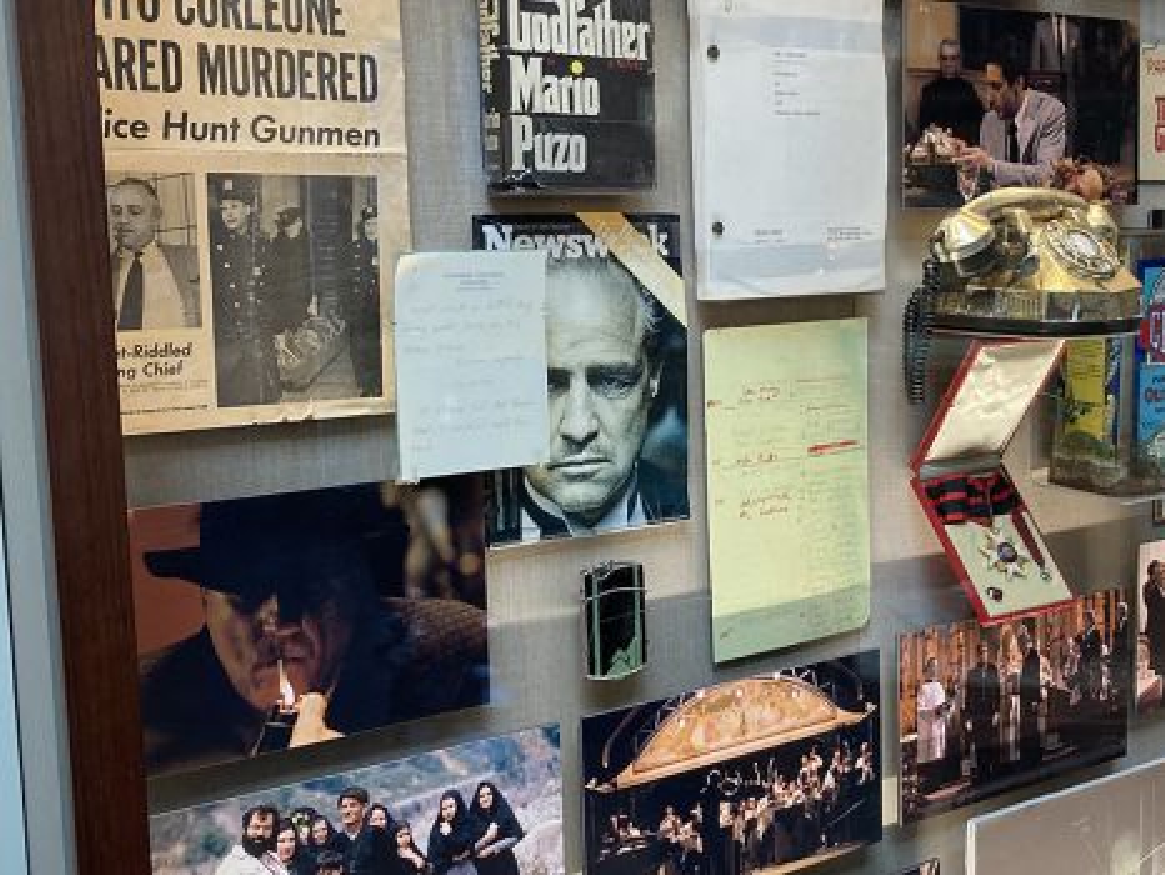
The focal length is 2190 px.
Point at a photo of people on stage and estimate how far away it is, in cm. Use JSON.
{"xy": [1011, 701], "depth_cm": 207.6}
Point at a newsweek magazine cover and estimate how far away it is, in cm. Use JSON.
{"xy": [601, 378], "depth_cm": 176.5}
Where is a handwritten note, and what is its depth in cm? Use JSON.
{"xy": [786, 483], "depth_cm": 188.6}
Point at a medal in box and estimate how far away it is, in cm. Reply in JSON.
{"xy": [986, 483], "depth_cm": 200.6}
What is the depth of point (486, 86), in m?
1.68
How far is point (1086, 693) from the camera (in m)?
2.13
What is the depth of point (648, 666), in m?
1.83
